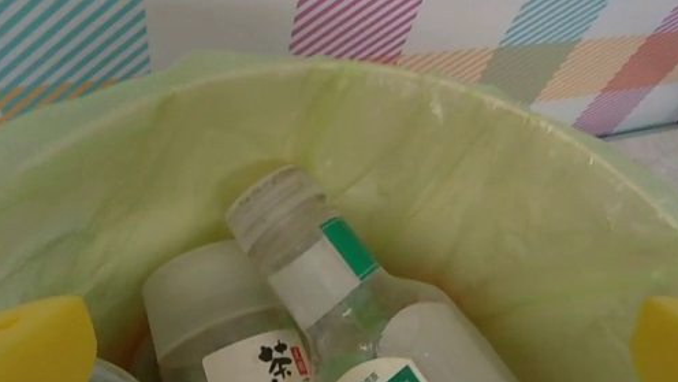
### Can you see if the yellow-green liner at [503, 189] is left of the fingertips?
no

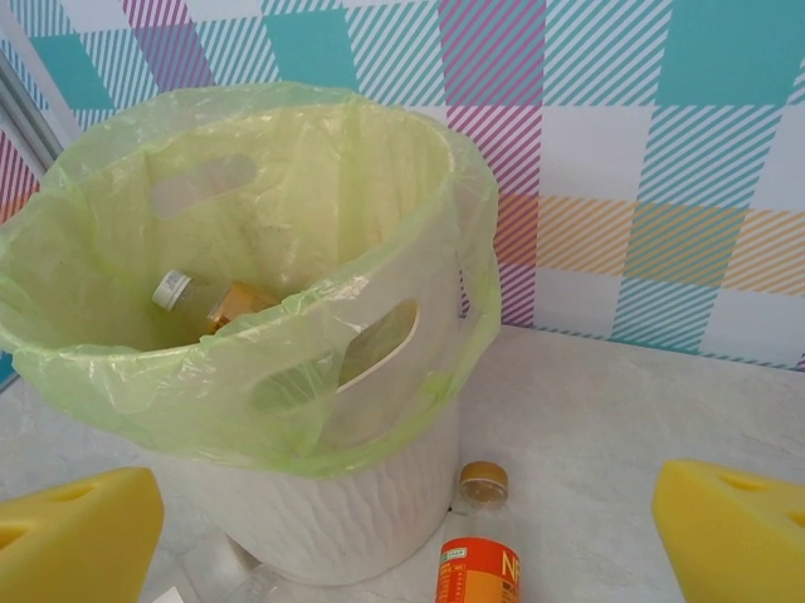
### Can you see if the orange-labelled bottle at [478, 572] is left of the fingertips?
no

